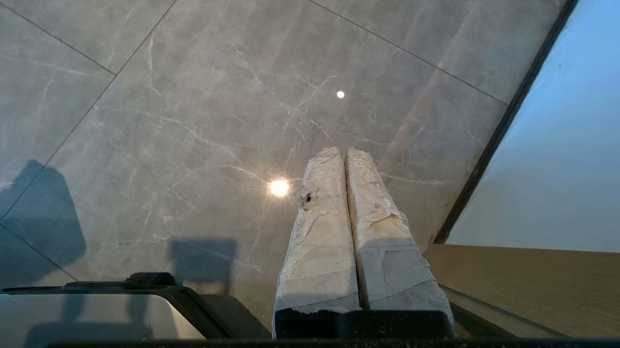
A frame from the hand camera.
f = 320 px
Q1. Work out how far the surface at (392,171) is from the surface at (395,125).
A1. 4.1 in

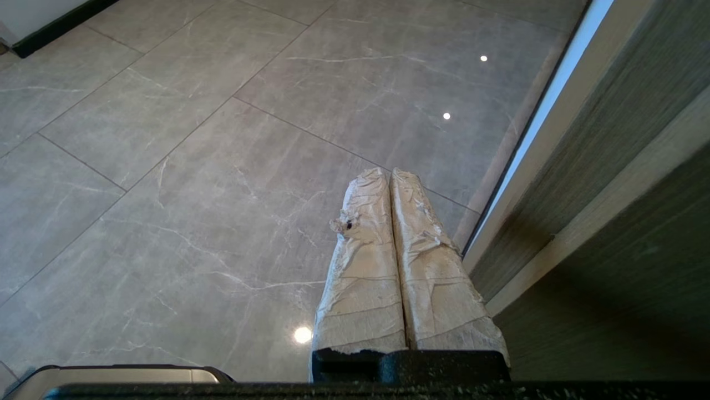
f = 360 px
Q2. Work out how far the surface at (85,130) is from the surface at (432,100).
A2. 40.5 in

